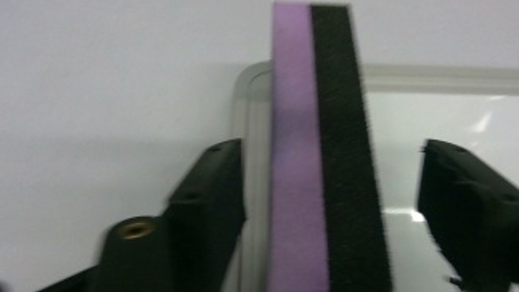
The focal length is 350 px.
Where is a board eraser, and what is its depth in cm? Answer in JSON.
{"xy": [330, 289], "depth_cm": 7.6}
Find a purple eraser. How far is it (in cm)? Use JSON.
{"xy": [299, 262], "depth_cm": 7.8}
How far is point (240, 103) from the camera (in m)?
0.160
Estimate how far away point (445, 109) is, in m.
0.167
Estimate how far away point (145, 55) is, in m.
0.186
